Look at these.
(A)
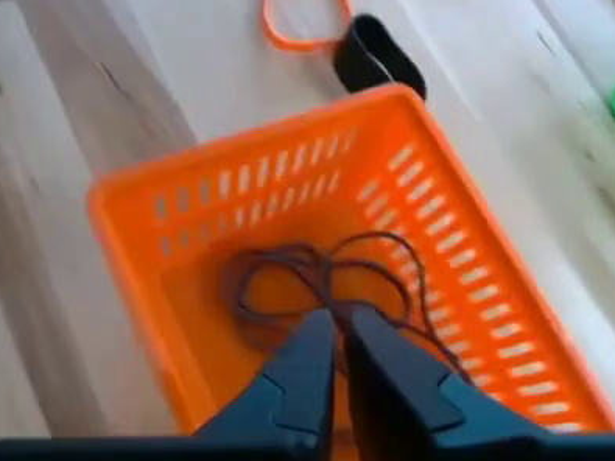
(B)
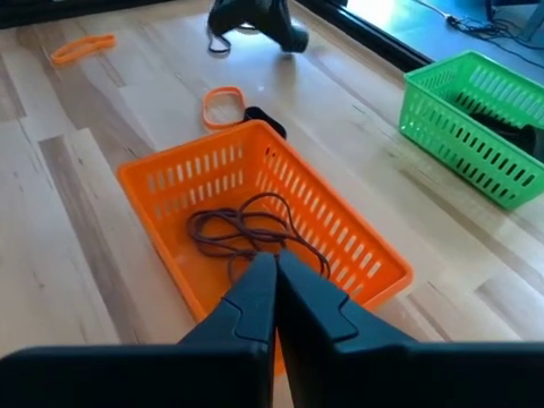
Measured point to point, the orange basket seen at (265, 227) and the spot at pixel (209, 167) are 6 centimetres apart.
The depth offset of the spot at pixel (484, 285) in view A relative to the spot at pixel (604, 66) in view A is -13 centimetres.
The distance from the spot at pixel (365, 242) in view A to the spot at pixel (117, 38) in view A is 14 centimetres.
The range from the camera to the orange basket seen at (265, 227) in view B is 27 centimetres.
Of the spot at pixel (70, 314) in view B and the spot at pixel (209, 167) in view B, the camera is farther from the spot at pixel (209, 167) in view B.
